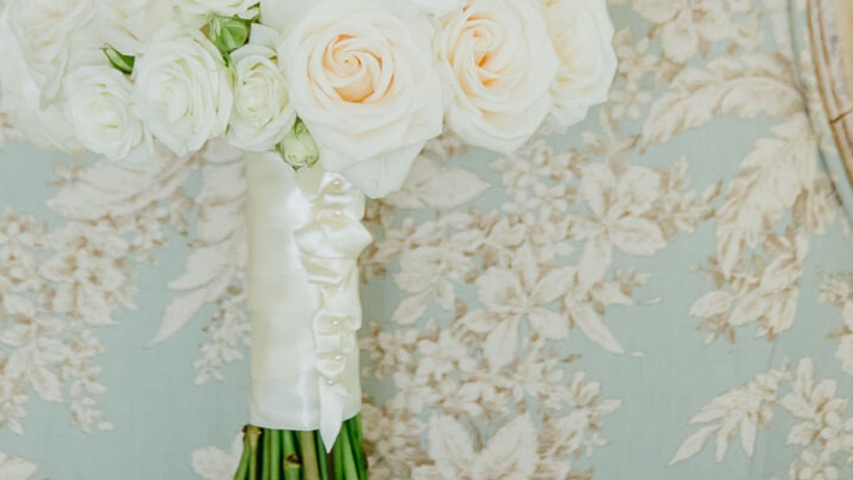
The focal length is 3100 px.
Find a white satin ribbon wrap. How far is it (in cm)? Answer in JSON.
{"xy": [304, 297], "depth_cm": 129.2}
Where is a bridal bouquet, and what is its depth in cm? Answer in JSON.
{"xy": [307, 54], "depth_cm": 119.7}
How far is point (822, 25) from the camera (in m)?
1.412
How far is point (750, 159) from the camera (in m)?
1.396
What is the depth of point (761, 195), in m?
1.393
